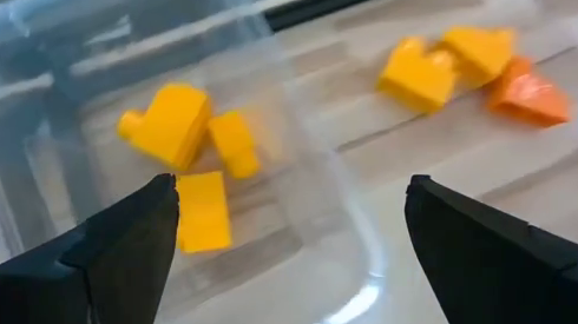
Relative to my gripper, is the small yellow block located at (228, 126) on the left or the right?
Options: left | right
left
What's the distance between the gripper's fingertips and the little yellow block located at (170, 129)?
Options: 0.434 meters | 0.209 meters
0.209 meters
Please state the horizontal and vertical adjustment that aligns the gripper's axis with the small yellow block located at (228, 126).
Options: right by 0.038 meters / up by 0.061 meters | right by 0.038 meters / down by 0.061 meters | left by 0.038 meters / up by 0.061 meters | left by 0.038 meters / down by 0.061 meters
left by 0.038 meters / down by 0.061 meters
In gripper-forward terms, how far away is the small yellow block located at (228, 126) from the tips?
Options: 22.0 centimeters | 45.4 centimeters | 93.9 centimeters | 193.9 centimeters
22.0 centimeters
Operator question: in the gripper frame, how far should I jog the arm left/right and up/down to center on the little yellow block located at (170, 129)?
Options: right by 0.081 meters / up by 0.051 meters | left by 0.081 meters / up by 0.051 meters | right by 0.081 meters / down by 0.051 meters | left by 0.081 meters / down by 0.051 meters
left by 0.081 meters / down by 0.051 meters
